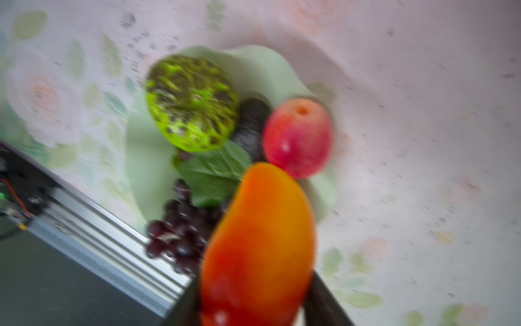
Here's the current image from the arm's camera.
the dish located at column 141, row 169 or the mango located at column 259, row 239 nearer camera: mango
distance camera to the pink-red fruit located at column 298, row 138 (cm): 14
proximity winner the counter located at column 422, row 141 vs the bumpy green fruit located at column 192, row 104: bumpy green fruit
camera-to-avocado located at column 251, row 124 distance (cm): 18
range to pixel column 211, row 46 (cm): 22
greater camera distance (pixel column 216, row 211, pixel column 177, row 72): pixel column 216, row 211
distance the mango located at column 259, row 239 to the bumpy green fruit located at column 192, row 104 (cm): 11
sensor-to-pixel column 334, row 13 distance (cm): 20
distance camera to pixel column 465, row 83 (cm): 20
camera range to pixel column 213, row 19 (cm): 21
